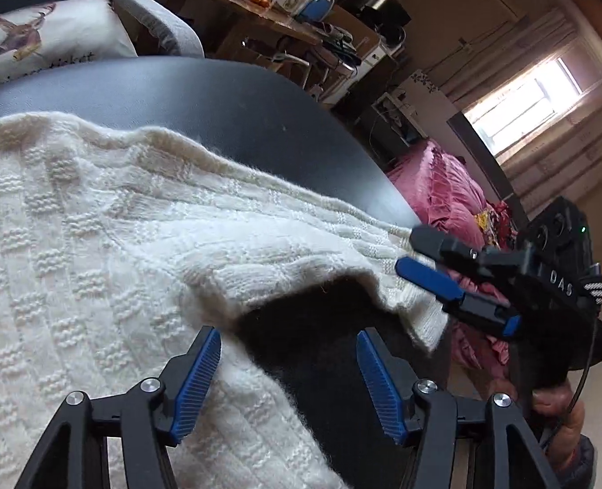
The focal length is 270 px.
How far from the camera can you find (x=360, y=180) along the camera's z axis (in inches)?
14.72

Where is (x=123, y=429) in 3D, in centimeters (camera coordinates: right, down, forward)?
(-4.6, 4.8, 4.7)

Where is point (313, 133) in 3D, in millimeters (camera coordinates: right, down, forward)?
(19, -154, 359)

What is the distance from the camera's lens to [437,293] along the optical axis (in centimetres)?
19.6

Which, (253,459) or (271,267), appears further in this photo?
(271,267)

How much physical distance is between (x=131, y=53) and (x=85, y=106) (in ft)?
1.317

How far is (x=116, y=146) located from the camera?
0.456 ft

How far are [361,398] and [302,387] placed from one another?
58 millimetres

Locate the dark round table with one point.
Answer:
[244, 107]

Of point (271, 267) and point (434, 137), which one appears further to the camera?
point (434, 137)

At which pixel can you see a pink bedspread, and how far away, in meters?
(444,196), 0.893 meters

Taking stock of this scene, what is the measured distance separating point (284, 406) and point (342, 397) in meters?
0.052

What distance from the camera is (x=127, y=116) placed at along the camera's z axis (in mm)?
169

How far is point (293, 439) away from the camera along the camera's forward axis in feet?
0.411

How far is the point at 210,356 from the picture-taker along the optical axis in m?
0.101

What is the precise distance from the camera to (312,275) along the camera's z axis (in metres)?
0.172

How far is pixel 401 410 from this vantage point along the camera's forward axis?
6.6 cm

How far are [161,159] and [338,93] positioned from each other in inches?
78.31

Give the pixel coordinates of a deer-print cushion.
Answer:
[21, 45]

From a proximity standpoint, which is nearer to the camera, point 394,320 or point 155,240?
point 155,240
